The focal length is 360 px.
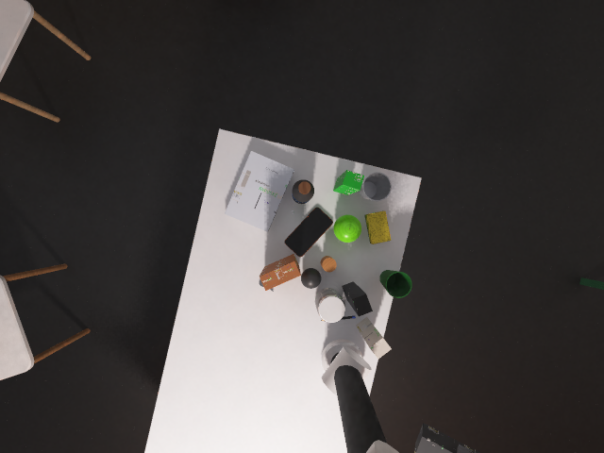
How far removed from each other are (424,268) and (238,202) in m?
1.36

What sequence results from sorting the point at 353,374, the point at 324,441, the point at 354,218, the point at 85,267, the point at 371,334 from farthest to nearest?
the point at 85,267 → the point at 324,441 → the point at 354,218 → the point at 371,334 → the point at 353,374

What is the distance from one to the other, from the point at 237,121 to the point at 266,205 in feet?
3.57

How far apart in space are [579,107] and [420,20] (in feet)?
3.44

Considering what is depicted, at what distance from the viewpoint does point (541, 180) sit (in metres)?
2.05

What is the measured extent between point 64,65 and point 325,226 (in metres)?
1.84

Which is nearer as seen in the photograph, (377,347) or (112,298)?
(377,347)

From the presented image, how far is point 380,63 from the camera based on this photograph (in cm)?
200.2

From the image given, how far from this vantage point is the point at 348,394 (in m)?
0.80

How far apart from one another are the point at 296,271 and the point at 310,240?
19.9cm

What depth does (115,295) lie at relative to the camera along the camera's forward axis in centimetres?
198.0

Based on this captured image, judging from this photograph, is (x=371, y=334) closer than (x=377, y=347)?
No

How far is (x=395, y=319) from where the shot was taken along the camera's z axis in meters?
2.04

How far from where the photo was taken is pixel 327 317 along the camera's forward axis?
1.00 meters

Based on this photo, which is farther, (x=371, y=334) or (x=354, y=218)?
(x=354, y=218)

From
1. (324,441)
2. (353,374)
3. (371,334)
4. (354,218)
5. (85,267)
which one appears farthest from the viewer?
(85,267)

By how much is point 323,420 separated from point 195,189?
4.473ft

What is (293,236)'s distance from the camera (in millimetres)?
1088

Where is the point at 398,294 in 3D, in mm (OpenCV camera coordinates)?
(276, 195, 1015)

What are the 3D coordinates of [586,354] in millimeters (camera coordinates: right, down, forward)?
(1663, 747, 2076)

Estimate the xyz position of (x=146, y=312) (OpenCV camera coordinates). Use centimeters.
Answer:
(-86.9, 48.3, 198.8)

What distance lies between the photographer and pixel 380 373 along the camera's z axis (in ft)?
6.69

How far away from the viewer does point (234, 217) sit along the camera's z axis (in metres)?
1.06
